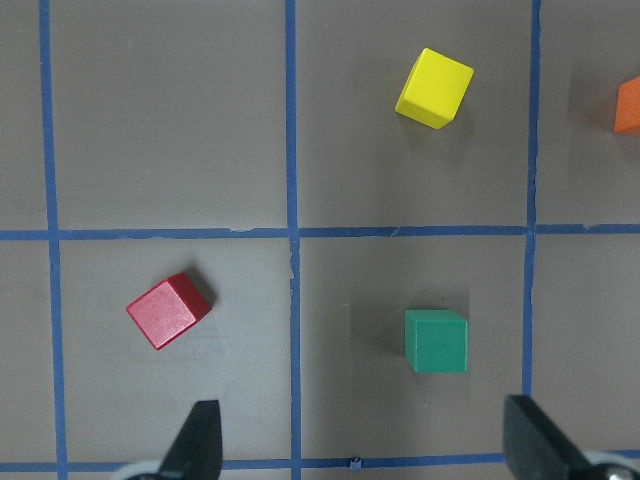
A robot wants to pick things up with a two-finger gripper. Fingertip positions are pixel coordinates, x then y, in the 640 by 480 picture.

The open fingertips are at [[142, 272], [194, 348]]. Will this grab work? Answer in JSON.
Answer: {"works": true}

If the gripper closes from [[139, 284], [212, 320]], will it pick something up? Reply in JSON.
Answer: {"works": true}

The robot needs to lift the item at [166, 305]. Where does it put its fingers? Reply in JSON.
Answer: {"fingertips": [[139, 276], [200, 343]]}

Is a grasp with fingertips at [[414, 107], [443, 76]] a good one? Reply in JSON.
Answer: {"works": false, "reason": "too_narrow"}

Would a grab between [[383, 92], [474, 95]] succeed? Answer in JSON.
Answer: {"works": true}

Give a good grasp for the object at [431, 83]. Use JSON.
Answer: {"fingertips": [[395, 77], [463, 108]]}

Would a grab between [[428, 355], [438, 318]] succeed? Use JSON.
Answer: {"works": false, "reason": "too_narrow"}

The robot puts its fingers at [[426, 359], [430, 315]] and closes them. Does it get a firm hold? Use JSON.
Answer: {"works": false, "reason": "too_narrow"}

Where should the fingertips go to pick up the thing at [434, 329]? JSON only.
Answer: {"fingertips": [[423, 379], [443, 294]]}

